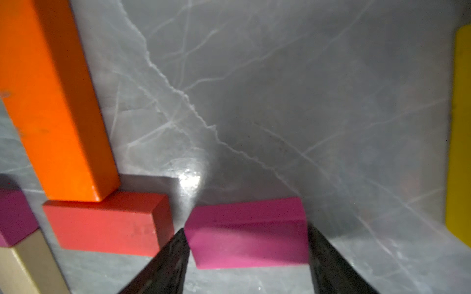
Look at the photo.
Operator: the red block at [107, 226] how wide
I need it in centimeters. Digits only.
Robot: 3.1
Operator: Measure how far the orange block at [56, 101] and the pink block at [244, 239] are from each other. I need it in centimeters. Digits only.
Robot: 10.0
